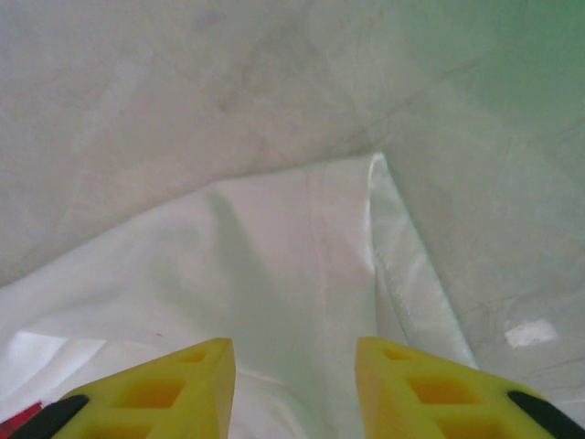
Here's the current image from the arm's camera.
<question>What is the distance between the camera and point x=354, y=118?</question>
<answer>roughly 137 mm</answer>
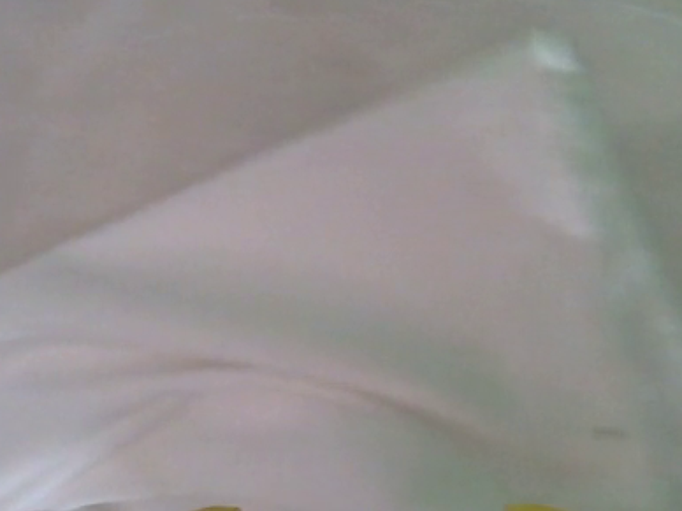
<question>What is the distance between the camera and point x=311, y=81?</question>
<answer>roughly 171 mm</answer>
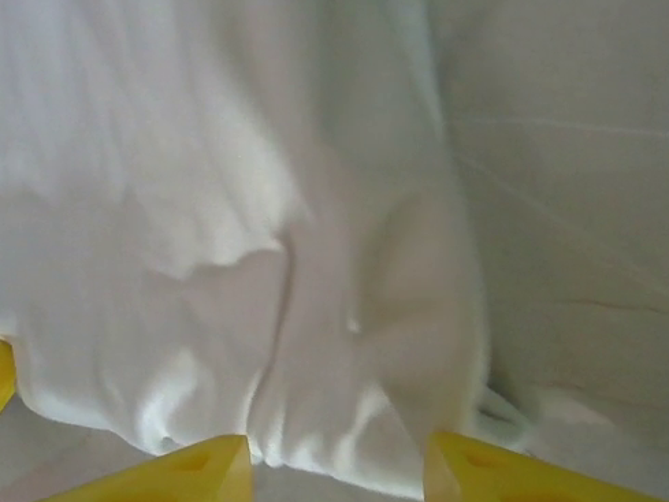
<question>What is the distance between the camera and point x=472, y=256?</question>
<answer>roughly 99 mm</answer>
